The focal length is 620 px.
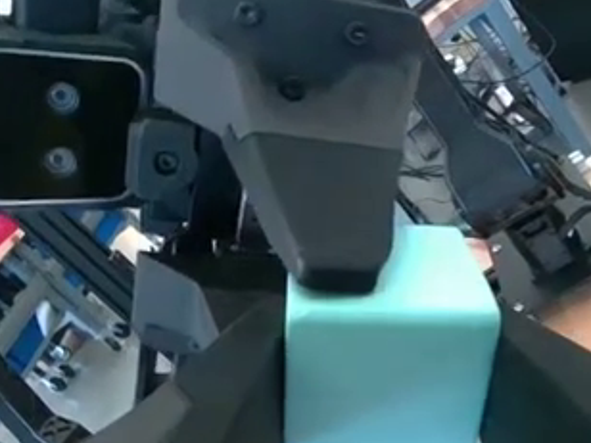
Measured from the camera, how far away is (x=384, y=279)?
9.6cm

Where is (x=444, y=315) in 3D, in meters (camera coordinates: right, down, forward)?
(0.021, 0.013, 0.087)

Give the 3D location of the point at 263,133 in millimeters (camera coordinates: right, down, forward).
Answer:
(-6, -16, 114)

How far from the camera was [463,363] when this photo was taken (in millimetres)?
89

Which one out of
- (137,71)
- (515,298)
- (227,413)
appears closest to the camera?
(227,413)

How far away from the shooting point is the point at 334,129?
0.12 m

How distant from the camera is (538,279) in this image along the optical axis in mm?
578

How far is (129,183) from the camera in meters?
0.18

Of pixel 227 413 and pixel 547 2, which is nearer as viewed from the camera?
pixel 227 413

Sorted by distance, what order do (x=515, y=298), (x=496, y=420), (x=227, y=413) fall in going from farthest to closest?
1. (x=515, y=298)
2. (x=496, y=420)
3. (x=227, y=413)

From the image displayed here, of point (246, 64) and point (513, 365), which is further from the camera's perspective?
point (246, 64)

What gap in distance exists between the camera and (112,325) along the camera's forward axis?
386.7 centimetres

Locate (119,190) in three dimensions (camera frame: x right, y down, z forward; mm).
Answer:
(-51, -9, 183)

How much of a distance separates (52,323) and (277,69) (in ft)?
13.14

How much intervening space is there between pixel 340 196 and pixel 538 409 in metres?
0.05

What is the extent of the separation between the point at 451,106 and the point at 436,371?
0.47m

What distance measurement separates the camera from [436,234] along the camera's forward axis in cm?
11.2

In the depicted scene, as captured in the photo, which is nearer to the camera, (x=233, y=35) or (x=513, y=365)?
(x=513, y=365)

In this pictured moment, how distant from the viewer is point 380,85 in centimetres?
12.6

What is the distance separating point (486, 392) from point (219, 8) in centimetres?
9.0

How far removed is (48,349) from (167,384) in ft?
13.81

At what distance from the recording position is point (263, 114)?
117 mm

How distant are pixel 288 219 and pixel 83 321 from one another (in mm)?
3982
